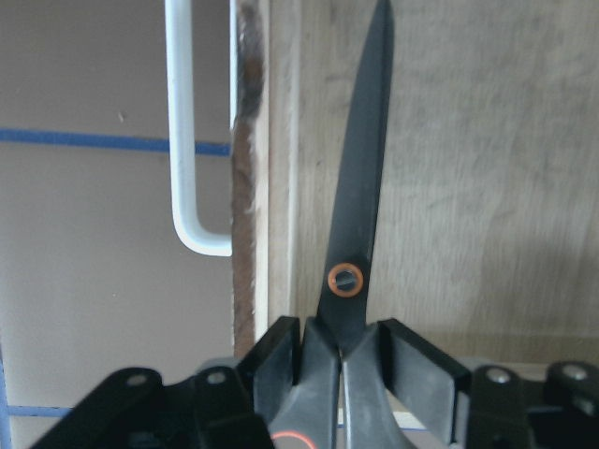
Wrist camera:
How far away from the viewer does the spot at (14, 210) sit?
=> About 34.7 centimeters.
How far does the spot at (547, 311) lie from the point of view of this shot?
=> About 24.1 centimeters.
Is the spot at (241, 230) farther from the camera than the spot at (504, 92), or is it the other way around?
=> The spot at (504, 92).
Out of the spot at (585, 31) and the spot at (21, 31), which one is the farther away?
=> The spot at (21, 31).
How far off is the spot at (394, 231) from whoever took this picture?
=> About 23.4 centimeters.
